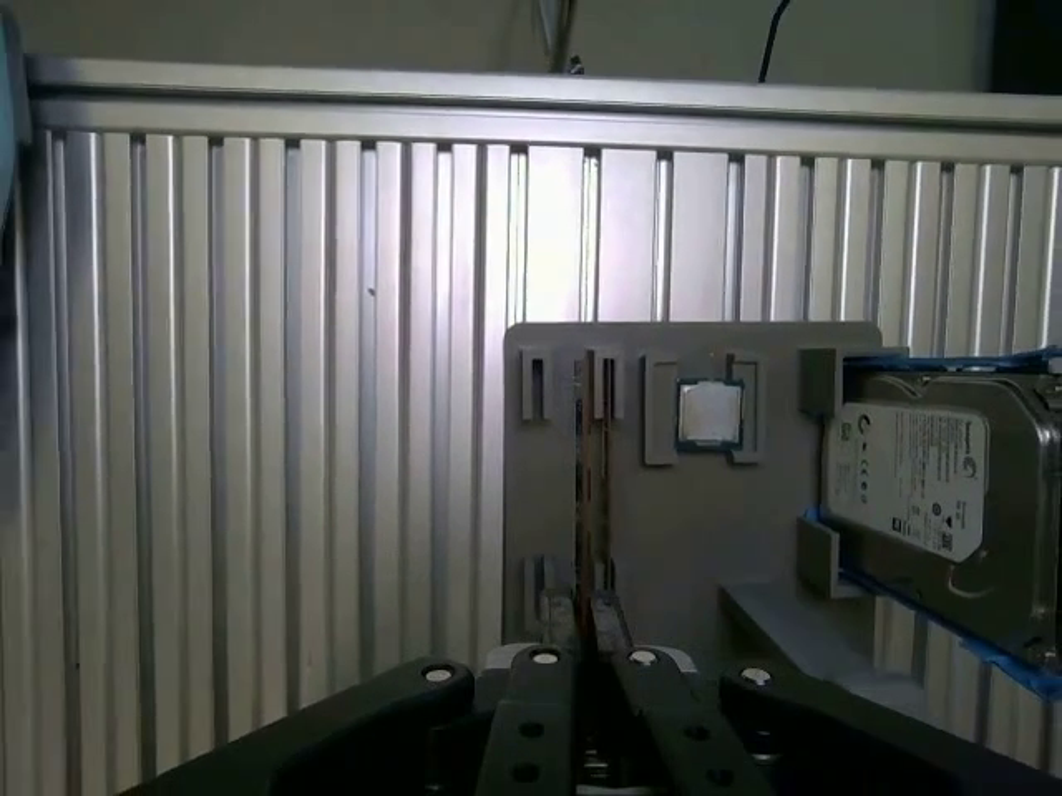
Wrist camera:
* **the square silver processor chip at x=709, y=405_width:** 33 mm
